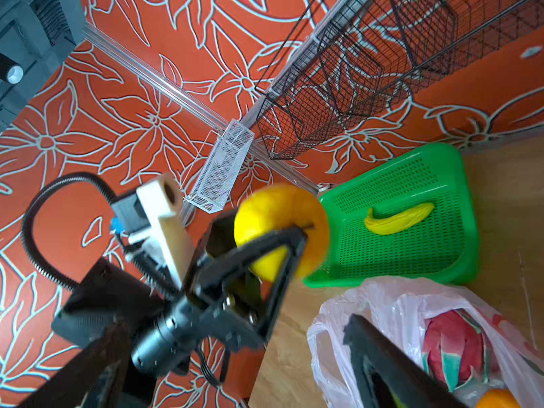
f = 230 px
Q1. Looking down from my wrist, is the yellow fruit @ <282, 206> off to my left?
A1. no

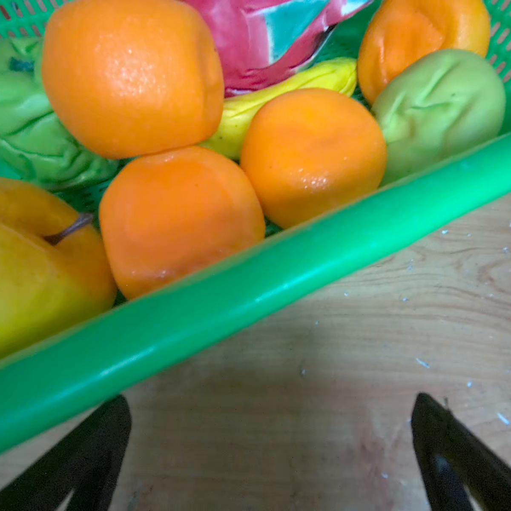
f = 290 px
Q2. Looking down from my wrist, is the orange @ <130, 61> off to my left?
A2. yes

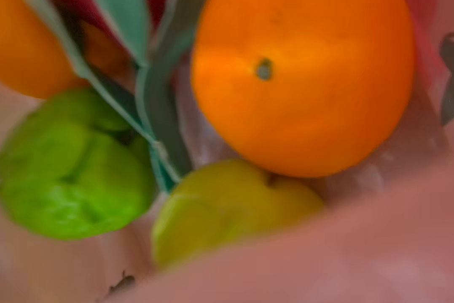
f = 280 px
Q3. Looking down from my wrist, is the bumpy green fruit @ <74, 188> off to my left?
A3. yes

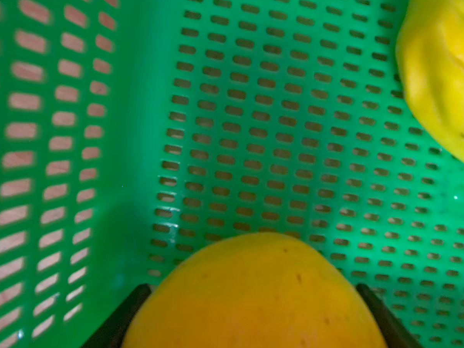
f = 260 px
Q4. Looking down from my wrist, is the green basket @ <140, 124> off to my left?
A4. yes

